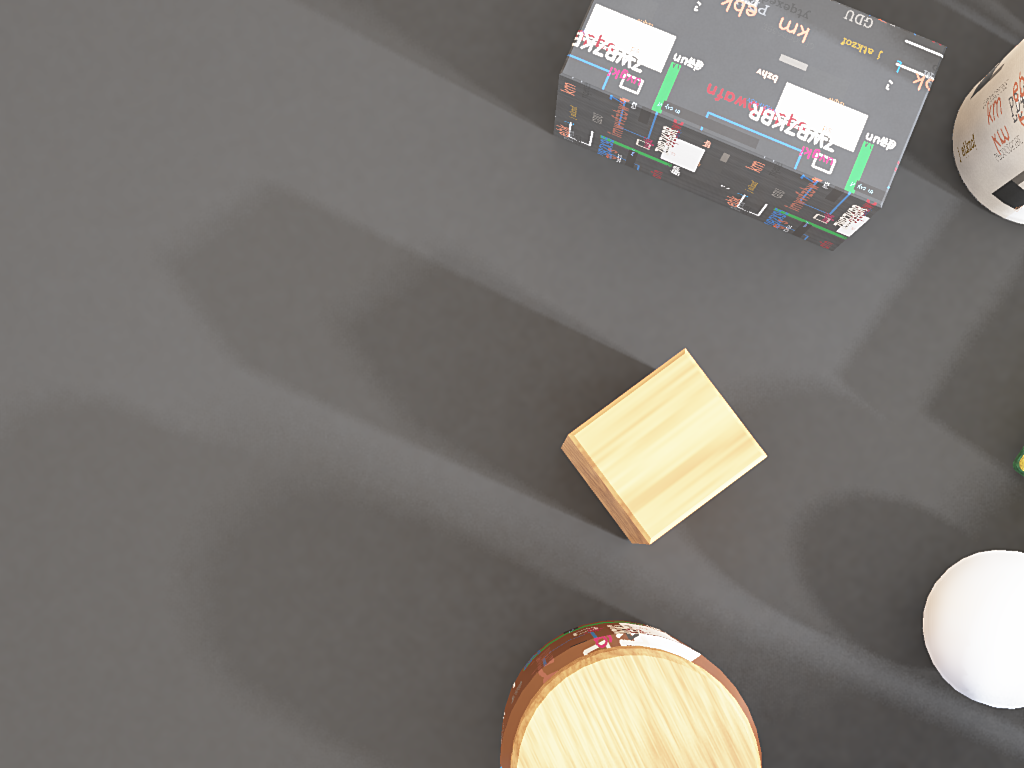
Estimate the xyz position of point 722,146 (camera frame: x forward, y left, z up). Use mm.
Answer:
(481, -73, 83)

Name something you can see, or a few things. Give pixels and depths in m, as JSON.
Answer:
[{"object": "box", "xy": [751, 103], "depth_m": 0.477}]

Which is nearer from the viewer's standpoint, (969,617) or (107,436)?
(969,617)

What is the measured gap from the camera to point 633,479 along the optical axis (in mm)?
464

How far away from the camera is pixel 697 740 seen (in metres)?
0.43

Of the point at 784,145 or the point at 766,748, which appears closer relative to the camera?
the point at 784,145

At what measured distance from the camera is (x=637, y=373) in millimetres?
542

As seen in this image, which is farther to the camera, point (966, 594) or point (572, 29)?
point (572, 29)

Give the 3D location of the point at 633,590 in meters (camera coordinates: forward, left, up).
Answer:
(0.533, -0.047, -0.080)

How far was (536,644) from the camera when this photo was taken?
531 mm

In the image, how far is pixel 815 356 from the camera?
543mm

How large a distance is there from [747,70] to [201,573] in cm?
27.8

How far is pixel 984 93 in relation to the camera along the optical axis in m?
0.51

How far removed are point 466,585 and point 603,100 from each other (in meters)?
0.19

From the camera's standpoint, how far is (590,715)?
434mm

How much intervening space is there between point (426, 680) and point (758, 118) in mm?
243

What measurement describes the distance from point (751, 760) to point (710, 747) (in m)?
0.01

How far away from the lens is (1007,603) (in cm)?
47.9
